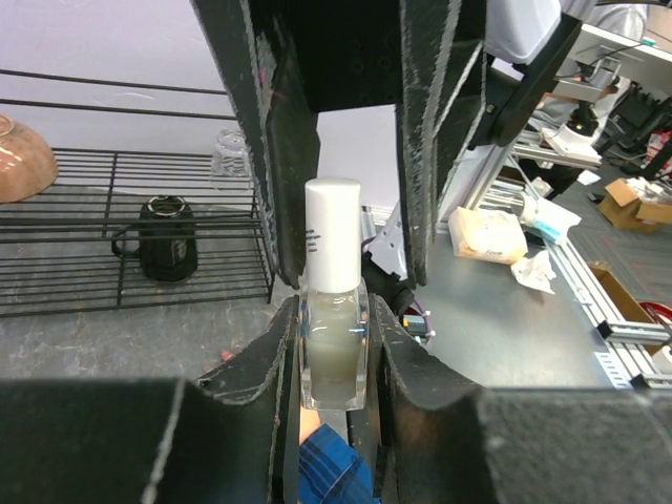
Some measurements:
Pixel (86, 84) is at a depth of 0.668 meters.
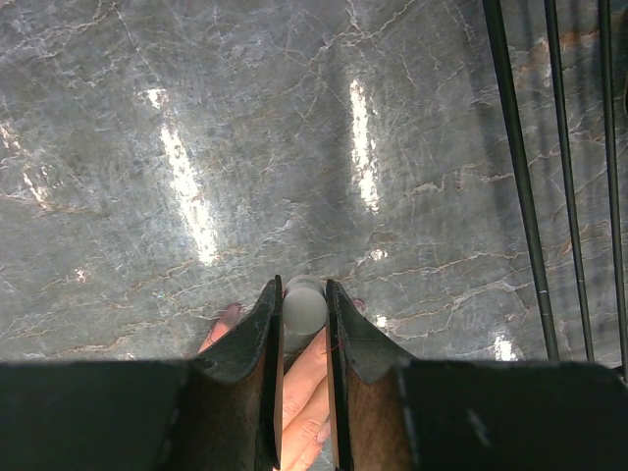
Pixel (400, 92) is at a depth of 0.146 meters.
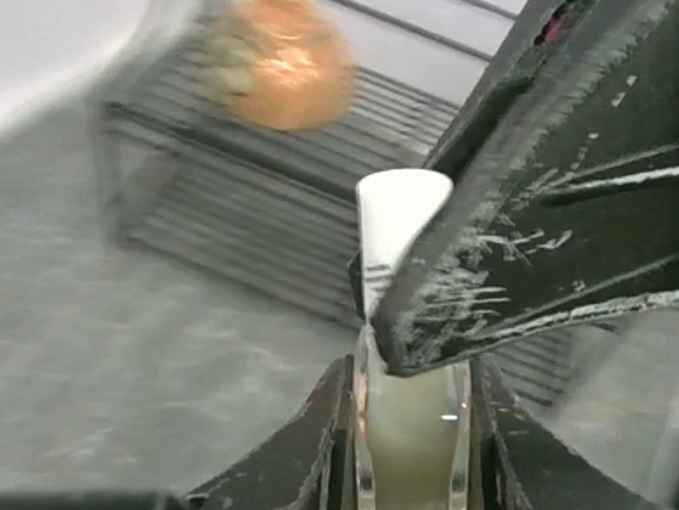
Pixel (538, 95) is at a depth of 0.102 meters.
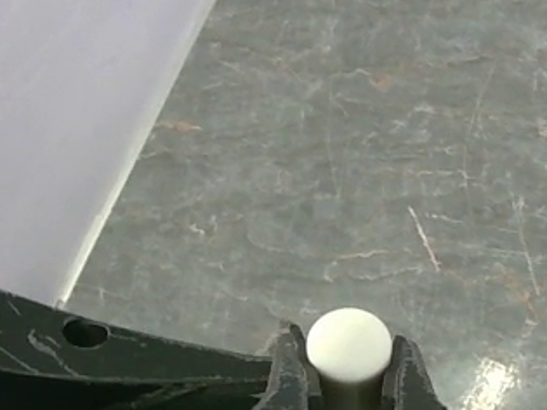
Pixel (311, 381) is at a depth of 0.115 meters.
